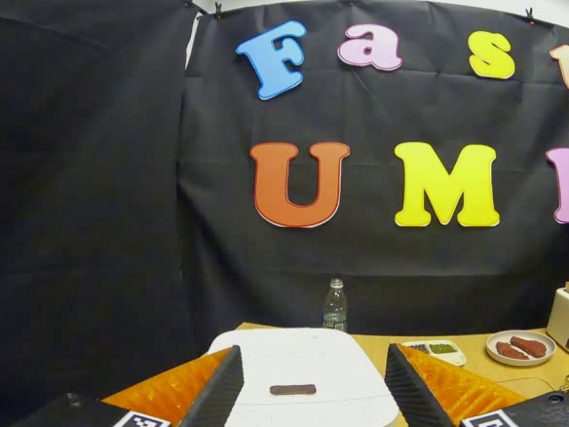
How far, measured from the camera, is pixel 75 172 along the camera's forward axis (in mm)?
679

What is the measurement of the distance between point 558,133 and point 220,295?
130.2 centimetres

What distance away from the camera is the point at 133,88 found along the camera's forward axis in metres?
0.809

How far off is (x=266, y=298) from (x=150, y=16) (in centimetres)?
115.4

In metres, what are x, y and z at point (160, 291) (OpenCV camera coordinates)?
(-0.398, 0.273, 0.904)

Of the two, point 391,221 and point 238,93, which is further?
point 238,93

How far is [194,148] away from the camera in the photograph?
997 mm

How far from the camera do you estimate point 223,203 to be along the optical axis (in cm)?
97.9

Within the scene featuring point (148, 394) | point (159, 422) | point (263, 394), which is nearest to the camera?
point (159, 422)

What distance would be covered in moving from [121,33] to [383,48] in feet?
2.807

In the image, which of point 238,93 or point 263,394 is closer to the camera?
point 263,394

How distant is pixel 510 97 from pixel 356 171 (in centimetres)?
61.0

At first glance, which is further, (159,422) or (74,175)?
(74,175)

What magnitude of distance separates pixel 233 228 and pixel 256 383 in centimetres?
69.9

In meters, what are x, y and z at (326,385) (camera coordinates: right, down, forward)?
(0.041, 0.220, 0.299)

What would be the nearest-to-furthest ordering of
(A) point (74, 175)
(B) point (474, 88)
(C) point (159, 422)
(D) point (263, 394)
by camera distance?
(C) point (159, 422), (D) point (263, 394), (A) point (74, 175), (B) point (474, 88)

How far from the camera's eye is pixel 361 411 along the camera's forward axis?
24.7cm

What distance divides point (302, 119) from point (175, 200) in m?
0.504

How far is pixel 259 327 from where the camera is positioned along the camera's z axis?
893mm

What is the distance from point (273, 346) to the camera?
407 mm

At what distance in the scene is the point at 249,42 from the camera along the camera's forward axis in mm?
986

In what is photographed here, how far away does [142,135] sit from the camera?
860mm

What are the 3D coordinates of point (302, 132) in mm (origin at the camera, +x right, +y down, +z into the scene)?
(52, -290, 947)
